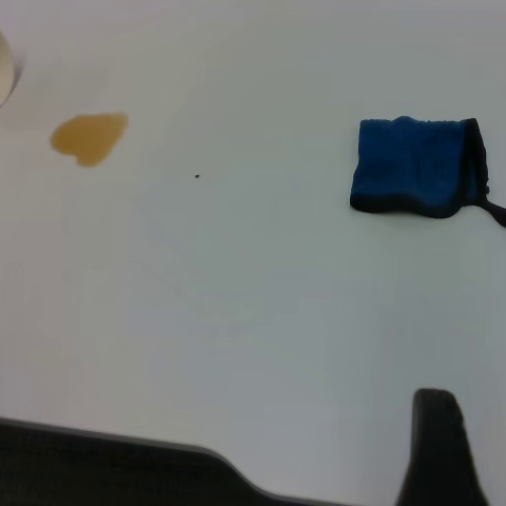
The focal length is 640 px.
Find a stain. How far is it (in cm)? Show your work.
Pixel: (89, 136)
Edge pixels: (51, 139), (118, 139)
Size in the image = 118 - 51 = 67 px
Real size ≈ 6.4 cm
Depth = focal length × real size / size in the image = 640 × 6.4 / 67 = 61.1 cm
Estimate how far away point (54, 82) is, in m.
0.658
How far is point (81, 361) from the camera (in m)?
0.499
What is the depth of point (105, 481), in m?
0.454
